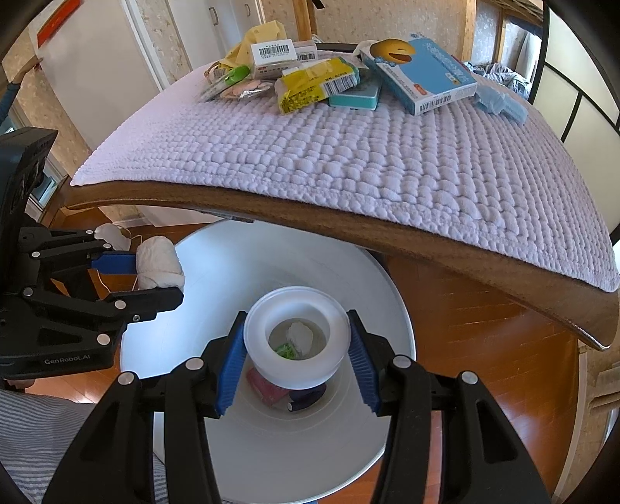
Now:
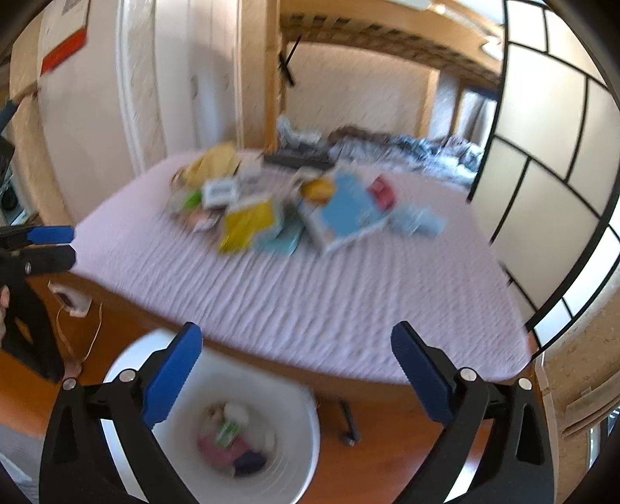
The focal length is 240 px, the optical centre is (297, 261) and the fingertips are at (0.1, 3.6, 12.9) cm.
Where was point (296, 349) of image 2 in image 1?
[411, 209]
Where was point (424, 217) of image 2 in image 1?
[508, 99]
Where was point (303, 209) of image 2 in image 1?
[381, 64]
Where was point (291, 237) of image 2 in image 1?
[370, 94]
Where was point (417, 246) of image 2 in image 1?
[507, 127]
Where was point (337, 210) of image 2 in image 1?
[422, 67]
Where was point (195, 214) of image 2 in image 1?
[242, 85]
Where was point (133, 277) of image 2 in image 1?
[162, 160]
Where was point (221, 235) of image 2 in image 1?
[280, 95]
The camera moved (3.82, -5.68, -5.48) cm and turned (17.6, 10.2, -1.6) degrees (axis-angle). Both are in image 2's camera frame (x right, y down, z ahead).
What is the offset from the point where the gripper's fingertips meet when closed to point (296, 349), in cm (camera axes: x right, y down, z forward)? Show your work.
Same point in image 1: (411, 209)
Lens distortion: too large to triangulate
Estimated depth ≈ 17.6 cm
Right of the camera ≈ -0.1 cm
Down from the camera ≈ 6.8 cm
From the fingertips = (right, down, depth) − fingertips = (-0.1, 6.8, 17.6) − (0.1, 3.6, 12.9) = (-0.2, 3.2, 4.7) cm
Between the fingers? no
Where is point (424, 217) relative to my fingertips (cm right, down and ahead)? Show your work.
Same point in image 1: (508, 99)
Lens distortion: too large to triangulate
Estimated depth ≈ 27.1 cm
Right of the camera ≈ 16.1 cm
Down from the camera ≈ -5.6 cm
From the fingertips = (right, down, depth) − fingertips = (16.1, -5.6, 27.1) − (0.1, 3.6, 12.9) = (16.0, -9.2, 14.2) cm
Between the fingers? no
